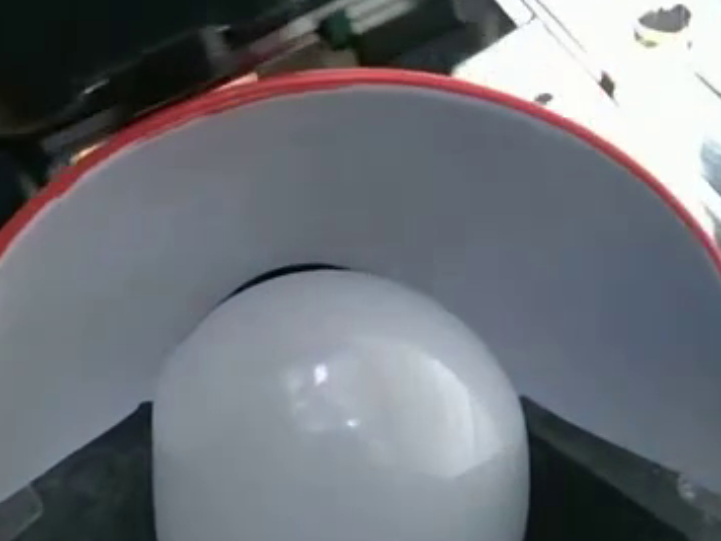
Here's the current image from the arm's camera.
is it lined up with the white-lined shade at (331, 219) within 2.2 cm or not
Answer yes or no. No
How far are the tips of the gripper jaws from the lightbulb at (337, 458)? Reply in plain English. Right now, the lightbulb at (337, 458) is 0.033 m from the gripper tips.
